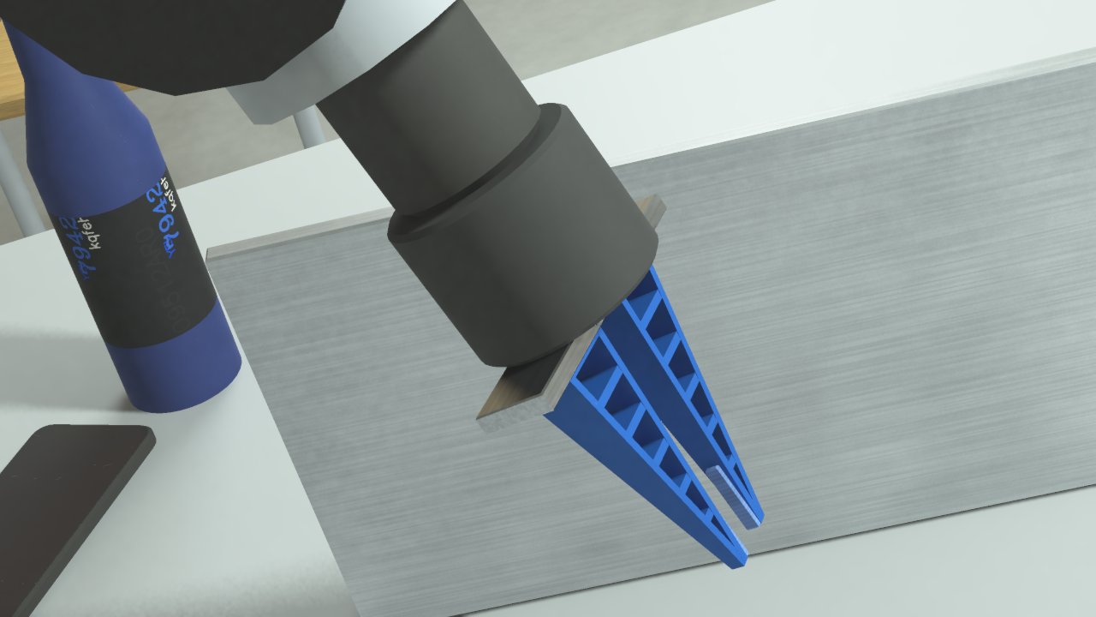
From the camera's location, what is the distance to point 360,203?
1.069 m

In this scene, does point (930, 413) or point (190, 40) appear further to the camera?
point (930, 413)

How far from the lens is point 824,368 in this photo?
0.680m

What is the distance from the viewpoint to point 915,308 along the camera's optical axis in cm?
66.5

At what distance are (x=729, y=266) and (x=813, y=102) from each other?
41.6cm

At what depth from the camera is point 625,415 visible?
522 millimetres

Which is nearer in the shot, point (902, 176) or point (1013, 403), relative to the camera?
point (902, 176)

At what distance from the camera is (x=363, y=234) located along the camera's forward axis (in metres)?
0.629

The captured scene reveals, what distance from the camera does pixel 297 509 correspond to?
0.838m

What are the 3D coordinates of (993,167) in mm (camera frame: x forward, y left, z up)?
(629, -150, 47)

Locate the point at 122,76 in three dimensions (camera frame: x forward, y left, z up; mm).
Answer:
(453, 103, 56)

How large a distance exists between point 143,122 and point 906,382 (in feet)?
1.281

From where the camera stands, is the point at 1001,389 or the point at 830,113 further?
the point at 1001,389

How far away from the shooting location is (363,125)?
483 mm

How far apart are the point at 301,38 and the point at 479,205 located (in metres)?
0.067

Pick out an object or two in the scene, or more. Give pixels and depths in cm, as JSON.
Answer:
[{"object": "laptop", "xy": [802, 312], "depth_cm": 66.3}]

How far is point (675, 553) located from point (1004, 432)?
13.5 centimetres

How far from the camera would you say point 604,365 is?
1.706 feet
